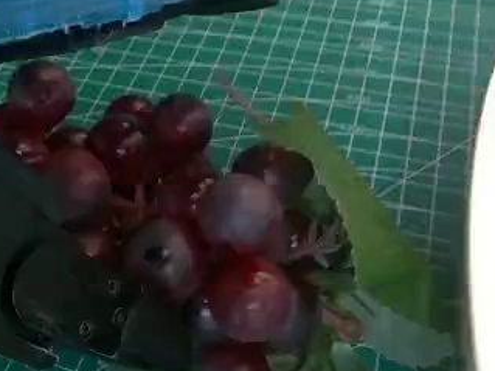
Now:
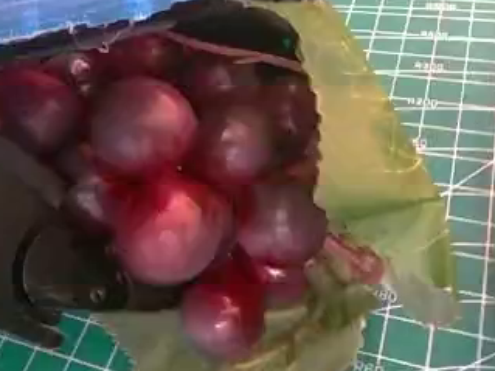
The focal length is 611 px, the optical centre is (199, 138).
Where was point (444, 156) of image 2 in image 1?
[366, 174]
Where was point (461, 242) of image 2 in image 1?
hidden
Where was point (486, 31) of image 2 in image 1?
[406, 71]
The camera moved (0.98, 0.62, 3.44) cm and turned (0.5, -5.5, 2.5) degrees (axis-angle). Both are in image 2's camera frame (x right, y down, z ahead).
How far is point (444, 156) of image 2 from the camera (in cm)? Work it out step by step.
Same point in image 1: (366, 174)
Lens distortion: small
With the camera's turn undone = (366, 174) rotated by (-0.5, 5.5, -2.5) degrees = (433, 172)
Parallax in y = 172 - 156 = 16 px
Pixels from centre = 172 - 138 = 34 px
Depth = (focal length * move down - pixels from centre * move ahead) / parallax = (611 * 0.62 - 34 * 3.44) / 16 = (378.82 - 116.96) / 16 = 261.86 / 16 = 16.4 cm
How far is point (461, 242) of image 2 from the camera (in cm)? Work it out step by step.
Same point in image 1: hidden, so can't triangulate
Depth ~ 14.5 cm
